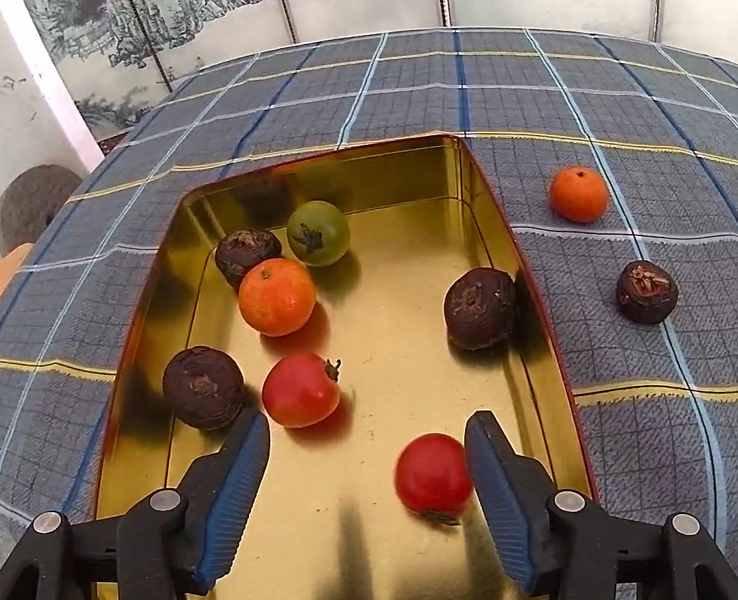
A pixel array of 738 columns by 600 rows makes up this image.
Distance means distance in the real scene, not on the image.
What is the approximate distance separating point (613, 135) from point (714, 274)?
0.158 metres

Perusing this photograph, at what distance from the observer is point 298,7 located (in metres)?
0.939

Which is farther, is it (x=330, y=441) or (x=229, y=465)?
(x=330, y=441)

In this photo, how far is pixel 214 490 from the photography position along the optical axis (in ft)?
0.255

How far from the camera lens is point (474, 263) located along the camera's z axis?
0.227 metres

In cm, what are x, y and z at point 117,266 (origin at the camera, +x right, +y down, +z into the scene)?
(-19.8, -2.7, 29.0)

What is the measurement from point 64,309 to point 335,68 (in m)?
0.404

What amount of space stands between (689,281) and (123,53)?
62.58 inches

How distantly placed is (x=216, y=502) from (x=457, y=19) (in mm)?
983

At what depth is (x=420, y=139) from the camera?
0.748 ft

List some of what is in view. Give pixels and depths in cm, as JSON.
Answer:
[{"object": "tin", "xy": [335, 591], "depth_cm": 13.7}, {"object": "red tomato", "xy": [433, 474], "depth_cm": 13.8}, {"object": "brown fruit", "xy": [647, 292], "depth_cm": 17.5}, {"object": "tangerine", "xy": [578, 193], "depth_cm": 22.0}]

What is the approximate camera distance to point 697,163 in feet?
0.839

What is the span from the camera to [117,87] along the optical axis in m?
1.196

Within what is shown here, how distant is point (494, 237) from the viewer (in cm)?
19.9

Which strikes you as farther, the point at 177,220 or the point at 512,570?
the point at 177,220

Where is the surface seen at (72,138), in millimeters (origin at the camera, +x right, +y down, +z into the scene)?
(-1238, -684, 1351)

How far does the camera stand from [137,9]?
953mm

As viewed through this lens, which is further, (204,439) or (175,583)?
(204,439)
